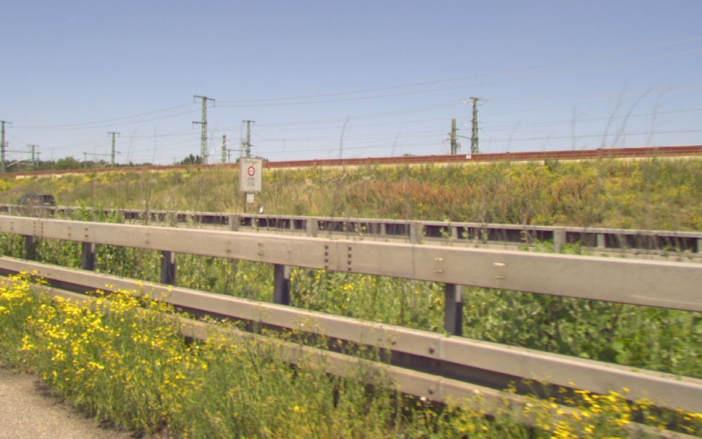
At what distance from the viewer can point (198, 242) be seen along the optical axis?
8.15 metres

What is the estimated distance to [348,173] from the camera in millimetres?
39401

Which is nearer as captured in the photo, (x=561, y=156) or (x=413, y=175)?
(x=561, y=156)

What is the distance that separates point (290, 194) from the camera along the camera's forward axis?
36.4 m

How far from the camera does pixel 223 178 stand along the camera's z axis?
47024mm

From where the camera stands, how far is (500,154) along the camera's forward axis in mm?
35702

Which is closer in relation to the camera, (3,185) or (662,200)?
(662,200)

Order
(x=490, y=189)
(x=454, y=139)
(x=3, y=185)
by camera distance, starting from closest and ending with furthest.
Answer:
(x=490, y=189) < (x=454, y=139) < (x=3, y=185)

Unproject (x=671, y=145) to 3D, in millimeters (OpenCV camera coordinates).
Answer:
(15879, -3649, 30468)

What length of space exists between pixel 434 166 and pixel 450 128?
3179 cm

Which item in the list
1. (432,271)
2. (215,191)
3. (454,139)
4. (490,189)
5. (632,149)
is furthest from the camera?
(454,139)

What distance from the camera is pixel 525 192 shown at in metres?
27.2

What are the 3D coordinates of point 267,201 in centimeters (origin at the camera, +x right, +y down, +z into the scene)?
(-540, -111, 3743)

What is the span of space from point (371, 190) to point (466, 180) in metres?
5.42

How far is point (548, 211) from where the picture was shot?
25700mm

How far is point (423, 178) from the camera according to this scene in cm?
3571

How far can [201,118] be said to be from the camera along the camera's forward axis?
230 feet

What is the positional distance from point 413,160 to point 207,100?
39646 millimetres

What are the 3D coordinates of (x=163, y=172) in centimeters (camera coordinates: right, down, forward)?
(-1834, -451, 5576)

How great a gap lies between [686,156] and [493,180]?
9.14 m

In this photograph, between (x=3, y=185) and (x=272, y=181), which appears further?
(x=3, y=185)

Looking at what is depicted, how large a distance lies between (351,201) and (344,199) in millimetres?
641

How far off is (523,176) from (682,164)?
716cm
